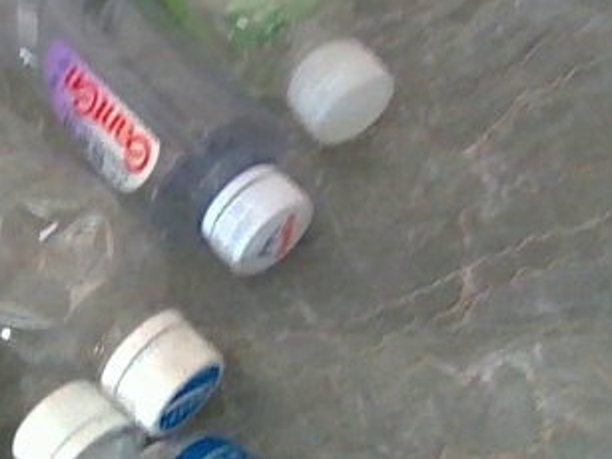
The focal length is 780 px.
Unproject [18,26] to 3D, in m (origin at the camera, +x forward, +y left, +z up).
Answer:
(0.270, 0.102, 0.072)

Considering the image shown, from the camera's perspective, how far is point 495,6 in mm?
293

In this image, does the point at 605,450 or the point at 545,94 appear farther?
the point at 545,94

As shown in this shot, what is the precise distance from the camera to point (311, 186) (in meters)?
0.280

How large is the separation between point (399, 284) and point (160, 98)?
0.099 metres

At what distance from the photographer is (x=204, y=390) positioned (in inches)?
9.18

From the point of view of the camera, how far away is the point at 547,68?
11.05 inches

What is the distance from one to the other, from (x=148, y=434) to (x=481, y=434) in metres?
0.099

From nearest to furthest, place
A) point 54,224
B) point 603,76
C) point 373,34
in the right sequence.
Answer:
1. point 54,224
2. point 603,76
3. point 373,34

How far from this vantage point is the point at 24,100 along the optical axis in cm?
31.5

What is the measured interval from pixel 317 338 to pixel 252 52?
0.317ft

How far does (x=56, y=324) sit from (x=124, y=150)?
5.7 centimetres

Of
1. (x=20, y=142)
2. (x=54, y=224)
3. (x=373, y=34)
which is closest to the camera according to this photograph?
(x=54, y=224)

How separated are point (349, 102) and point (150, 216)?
0.239 ft

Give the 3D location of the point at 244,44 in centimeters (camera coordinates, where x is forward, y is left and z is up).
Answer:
(25.5, 2.1, 6.1)

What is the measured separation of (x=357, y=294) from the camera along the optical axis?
0.263 meters

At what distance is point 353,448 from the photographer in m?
0.245

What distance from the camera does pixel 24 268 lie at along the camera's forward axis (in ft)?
0.731

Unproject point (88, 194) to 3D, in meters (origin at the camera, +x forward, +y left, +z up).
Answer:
(0.240, 0.067, 0.011)

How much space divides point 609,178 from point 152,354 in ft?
0.521

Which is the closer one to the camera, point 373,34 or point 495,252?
point 495,252

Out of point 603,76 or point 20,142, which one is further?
point 603,76

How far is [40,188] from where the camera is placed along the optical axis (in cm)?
23.6
